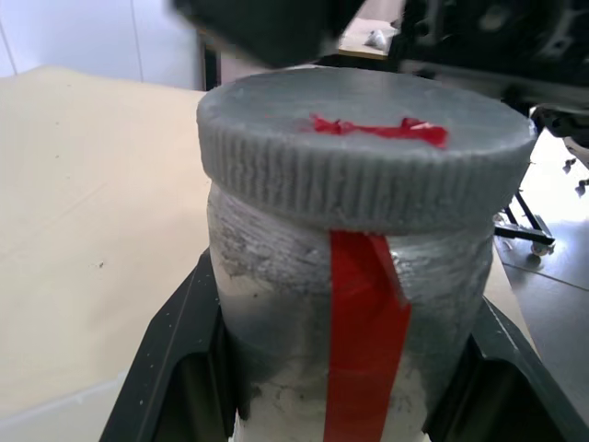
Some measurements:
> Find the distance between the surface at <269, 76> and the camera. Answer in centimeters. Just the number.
7.1
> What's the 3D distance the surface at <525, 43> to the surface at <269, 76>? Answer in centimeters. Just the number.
6.7
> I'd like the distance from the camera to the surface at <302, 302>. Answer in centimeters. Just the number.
5.4
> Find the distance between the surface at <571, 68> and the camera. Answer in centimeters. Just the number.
8.8
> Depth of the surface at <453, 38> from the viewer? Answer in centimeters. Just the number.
9.7
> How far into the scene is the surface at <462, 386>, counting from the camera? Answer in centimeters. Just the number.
6.2
